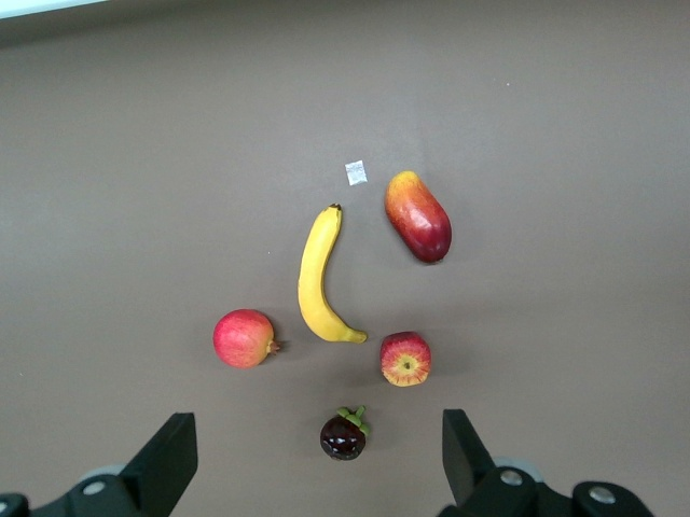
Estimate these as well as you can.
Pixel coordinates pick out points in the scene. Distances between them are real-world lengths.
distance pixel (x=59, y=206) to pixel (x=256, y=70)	34 centimeters
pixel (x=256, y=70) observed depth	56 centimeters
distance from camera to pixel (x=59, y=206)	60 centimeters
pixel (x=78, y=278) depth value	60 centimeters
